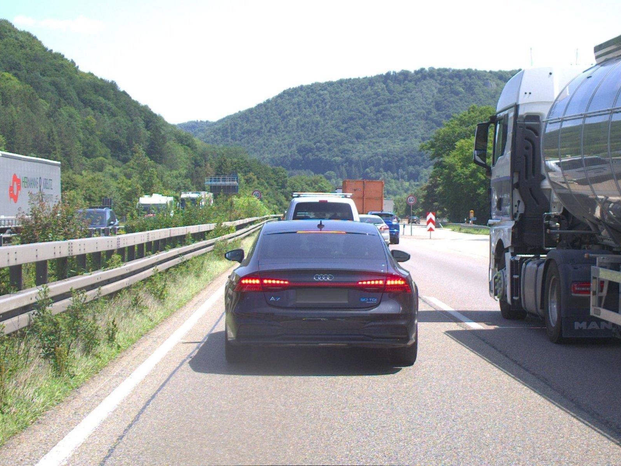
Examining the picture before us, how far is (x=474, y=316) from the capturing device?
19694mm

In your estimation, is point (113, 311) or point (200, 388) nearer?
point (200, 388)

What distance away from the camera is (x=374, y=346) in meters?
11.7

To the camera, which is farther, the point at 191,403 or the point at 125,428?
the point at 191,403

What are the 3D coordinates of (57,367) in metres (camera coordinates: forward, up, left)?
(10.97, -1.10, 2.09)

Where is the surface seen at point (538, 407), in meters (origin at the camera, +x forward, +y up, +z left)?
(10.45, -1.36, -1.79)

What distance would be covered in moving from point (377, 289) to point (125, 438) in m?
3.50

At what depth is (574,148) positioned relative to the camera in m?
15.4

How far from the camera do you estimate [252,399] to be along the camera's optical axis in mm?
10866

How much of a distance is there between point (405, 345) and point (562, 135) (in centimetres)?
565

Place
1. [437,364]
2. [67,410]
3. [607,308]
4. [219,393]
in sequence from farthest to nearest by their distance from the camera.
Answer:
[607,308] → [437,364] → [219,393] → [67,410]

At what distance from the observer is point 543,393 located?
11301mm

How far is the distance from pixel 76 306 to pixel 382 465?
21.9ft

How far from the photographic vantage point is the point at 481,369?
1296 cm

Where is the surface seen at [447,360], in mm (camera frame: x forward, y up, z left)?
(13789, -1310, -1420)

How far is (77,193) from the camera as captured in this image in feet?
73.1

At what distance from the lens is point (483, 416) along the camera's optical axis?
32.6 feet

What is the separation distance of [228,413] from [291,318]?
1834mm

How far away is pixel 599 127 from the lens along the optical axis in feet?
46.3

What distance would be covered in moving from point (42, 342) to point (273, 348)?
6.60ft

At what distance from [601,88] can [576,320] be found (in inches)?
108

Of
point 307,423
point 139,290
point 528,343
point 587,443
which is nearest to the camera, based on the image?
point 587,443
